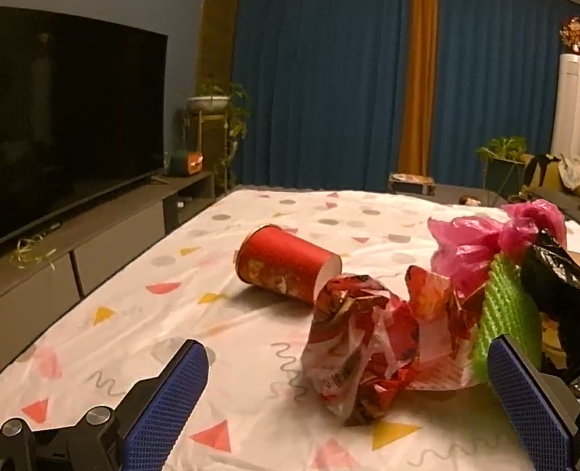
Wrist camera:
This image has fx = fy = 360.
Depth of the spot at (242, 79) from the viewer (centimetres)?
Approximately 328.8 cm.
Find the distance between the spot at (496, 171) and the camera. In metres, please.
1.318 m from the camera.
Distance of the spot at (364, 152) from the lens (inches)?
About 129.1 in.
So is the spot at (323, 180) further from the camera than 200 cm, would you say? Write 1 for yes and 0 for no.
1
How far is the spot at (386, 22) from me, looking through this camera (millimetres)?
It's roughly 2835 mm from the lens.
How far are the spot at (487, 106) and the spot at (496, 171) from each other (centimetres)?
approx 208.0 cm
